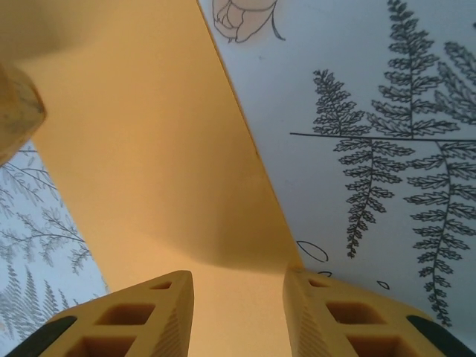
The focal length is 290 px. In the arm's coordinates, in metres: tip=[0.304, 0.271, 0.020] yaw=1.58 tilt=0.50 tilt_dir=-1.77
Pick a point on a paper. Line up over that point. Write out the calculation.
Paper: pixel (355, 91)
Spot straight below the gripper: (249, 273)
Error right in the image ≈ 0.027 m
Error up in the image ≈ 0.060 m
Image right, in the arm's axes = (cos(yaw), sin(yaw)) = (cos(1.58), sin(1.58)) = (-0.009, 1.000)
Image up, in the arm's axes = (-sin(yaw), cos(yaw)) = (-1.000, -0.009)
Move = error right × image right + error up × image up = 0.027 × (-0.009, 1.000) + 0.060 × (-1.000, -0.009) = (-0.060, 0.026) m
New position = tip + move = (0.304, 0.271) + (-0.060, 0.026) = (0.244, 0.297) m
Distance to move = √((-0.060)² + 0.026²) = 0.065 m
Lined up to begin with (within 0.02 m)? 0.065 ≥ 0.02, so no
